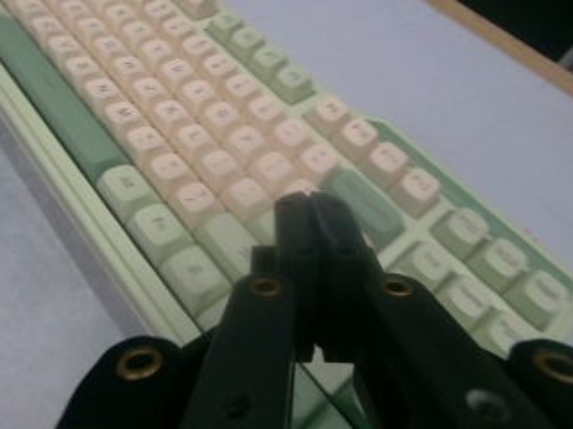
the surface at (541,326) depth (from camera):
15.8 cm.
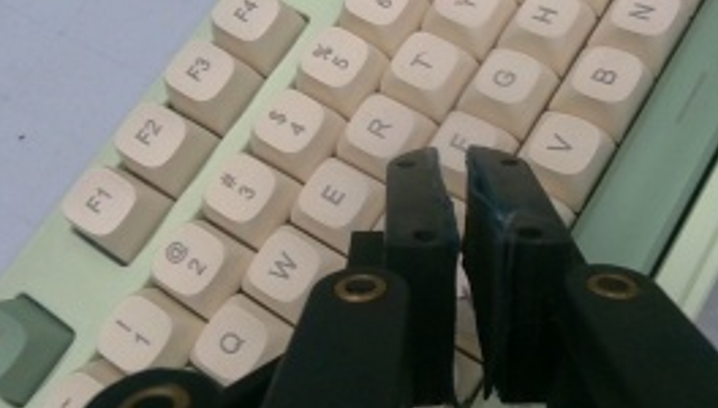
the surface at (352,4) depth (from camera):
14.6 cm.
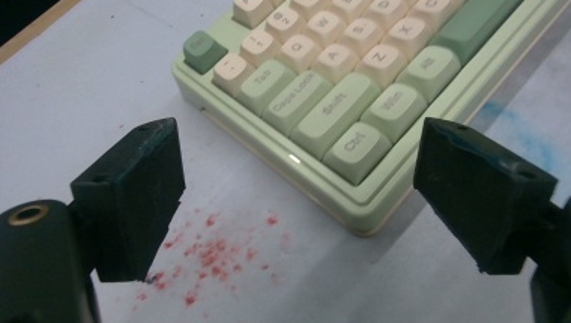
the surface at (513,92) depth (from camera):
14.7 cm.
